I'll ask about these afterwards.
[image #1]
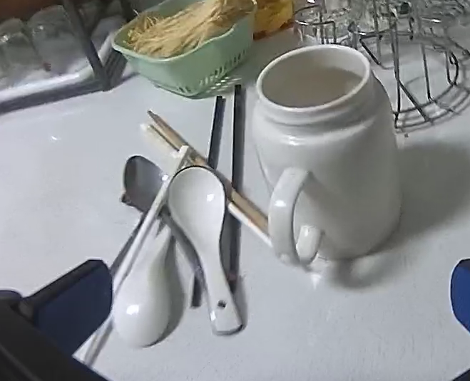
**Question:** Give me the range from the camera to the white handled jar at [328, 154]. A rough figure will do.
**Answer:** 29 centimetres

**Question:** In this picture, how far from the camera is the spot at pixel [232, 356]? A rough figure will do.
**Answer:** 32 centimetres

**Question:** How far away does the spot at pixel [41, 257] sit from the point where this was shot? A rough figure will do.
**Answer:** 43 centimetres

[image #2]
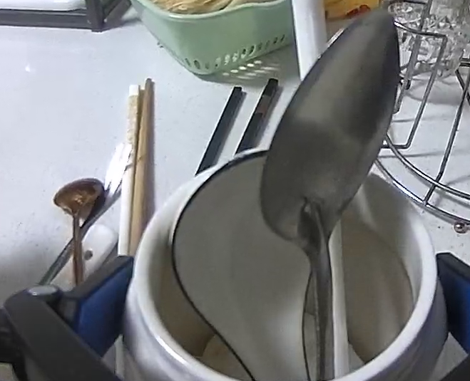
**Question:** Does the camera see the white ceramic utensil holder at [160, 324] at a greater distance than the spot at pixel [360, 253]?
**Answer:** nope

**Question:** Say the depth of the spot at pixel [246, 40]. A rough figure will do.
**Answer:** 35 centimetres

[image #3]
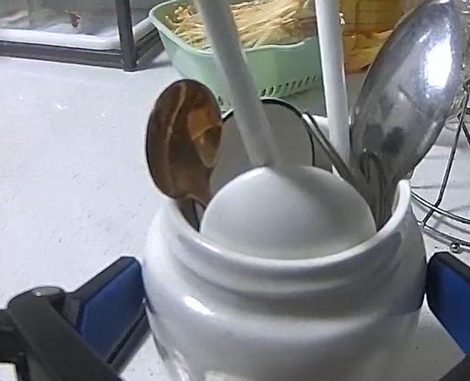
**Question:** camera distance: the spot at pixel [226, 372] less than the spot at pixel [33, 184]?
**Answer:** yep

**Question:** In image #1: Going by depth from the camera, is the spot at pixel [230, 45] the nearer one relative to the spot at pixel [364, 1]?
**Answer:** nope

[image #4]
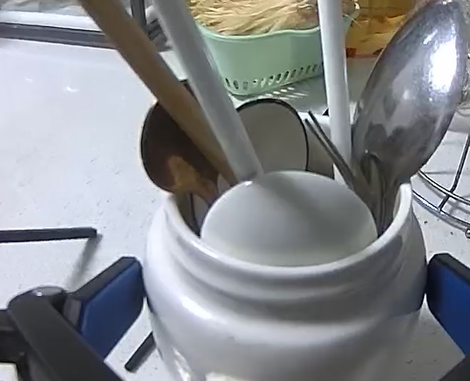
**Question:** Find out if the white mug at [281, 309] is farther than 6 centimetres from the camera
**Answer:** yep

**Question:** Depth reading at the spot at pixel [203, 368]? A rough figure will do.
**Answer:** 12 centimetres

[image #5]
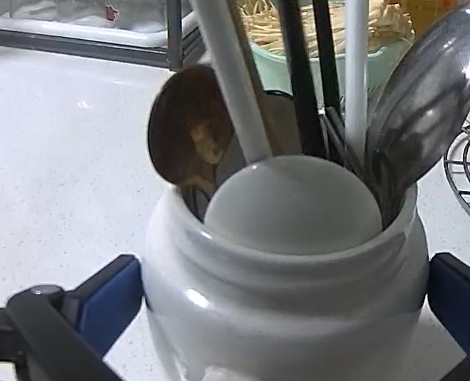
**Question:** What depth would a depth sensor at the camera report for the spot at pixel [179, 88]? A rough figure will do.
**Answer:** 11 centimetres

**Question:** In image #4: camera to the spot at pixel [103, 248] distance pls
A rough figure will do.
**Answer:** 30 centimetres

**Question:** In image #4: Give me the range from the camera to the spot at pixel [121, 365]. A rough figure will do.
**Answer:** 24 centimetres

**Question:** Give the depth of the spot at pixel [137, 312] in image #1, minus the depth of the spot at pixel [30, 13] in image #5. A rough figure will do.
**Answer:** -17 centimetres

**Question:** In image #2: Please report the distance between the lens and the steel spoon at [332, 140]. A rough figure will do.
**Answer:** 8 centimetres

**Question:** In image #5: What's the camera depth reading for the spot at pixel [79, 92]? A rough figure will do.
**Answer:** 43 centimetres

